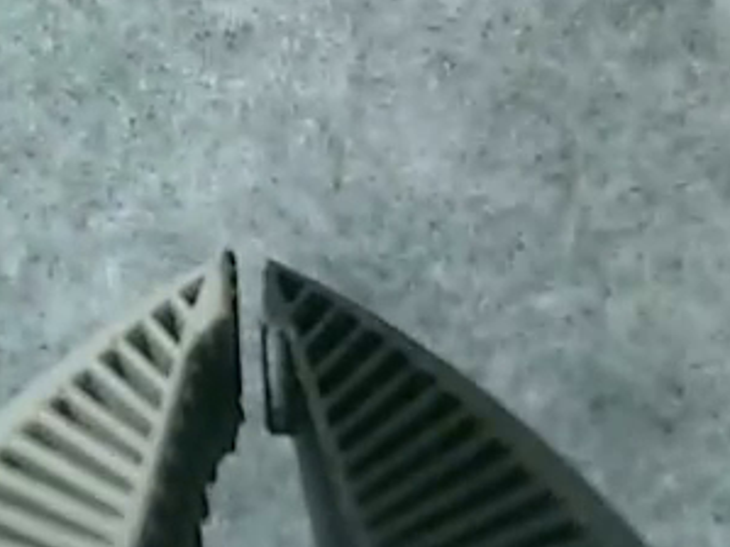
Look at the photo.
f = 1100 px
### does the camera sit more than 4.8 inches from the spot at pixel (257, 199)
yes

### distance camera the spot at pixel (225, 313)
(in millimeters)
121 millimeters.

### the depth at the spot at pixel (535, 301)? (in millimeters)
Estimated at 161 millimeters.

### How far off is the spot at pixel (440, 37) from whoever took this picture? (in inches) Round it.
The depth is 6 inches.

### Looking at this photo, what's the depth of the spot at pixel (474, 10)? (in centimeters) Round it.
About 16 centimeters.

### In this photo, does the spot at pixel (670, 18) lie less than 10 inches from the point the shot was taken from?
yes

